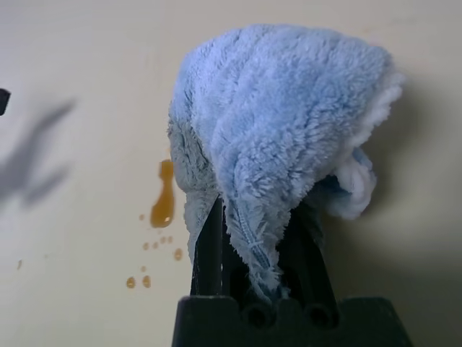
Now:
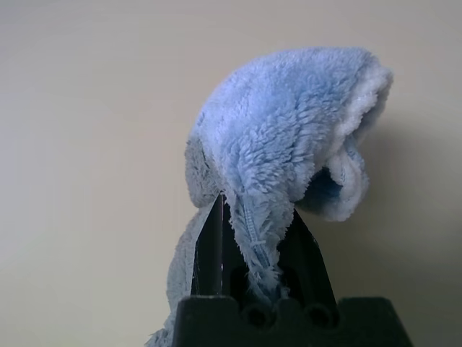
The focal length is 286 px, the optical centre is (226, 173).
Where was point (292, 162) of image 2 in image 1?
moved
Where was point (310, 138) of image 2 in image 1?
moved
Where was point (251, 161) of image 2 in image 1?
moved
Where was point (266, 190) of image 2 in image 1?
moved
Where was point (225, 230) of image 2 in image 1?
on the gripper
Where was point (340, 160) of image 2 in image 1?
moved
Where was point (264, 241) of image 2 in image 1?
moved
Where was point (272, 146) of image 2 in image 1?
moved
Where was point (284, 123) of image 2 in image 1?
moved
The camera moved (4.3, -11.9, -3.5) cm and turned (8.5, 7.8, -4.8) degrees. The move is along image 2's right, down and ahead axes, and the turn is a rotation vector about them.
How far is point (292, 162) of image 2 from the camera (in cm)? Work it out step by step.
In image 1: it moved, so can't triangulate
Depth by eye ≈ 8.9 cm
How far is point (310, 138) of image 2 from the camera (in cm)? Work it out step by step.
In image 1: it moved, so can't triangulate
Depth by eye ≈ 8.9 cm
